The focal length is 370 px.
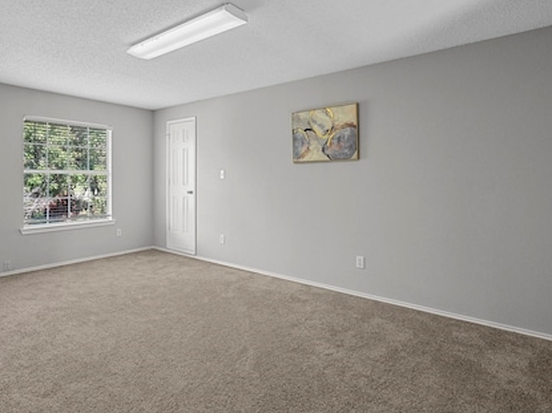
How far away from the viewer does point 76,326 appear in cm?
308

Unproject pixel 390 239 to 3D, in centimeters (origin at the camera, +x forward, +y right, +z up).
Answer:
(387, 113, -32)

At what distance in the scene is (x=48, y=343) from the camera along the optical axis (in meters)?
2.75

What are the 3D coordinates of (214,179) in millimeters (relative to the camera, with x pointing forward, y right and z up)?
(5306, -910, 398)

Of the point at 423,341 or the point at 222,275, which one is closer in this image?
the point at 423,341

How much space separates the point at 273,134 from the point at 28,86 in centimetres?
323

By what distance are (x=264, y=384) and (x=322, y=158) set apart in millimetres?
2566

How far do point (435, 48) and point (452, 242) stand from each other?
5.84 ft

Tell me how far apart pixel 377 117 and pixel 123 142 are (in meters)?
3.94

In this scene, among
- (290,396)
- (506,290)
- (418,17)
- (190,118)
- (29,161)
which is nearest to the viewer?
(290,396)

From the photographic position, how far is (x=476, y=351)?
2.90m

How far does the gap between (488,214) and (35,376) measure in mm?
3635

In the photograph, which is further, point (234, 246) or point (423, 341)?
point (234, 246)

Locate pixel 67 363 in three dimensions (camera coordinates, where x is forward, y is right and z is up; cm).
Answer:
(249, -143, -106)

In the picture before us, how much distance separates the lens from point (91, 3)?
2.32 metres

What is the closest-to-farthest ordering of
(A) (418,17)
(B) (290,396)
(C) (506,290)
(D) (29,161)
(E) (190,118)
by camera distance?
1. (B) (290,396)
2. (A) (418,17)
3. (C) (506,290)
4. (D) (29,161)
5. (E) (190,118)

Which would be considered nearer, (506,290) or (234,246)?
(506,290)

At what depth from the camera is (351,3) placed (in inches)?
97.7

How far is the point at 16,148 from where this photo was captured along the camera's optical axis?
4.44 metres

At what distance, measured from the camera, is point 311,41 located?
3.16 meters

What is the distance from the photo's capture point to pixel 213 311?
352 centimetres

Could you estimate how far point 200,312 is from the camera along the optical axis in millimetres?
3471

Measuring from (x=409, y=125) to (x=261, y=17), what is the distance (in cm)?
184
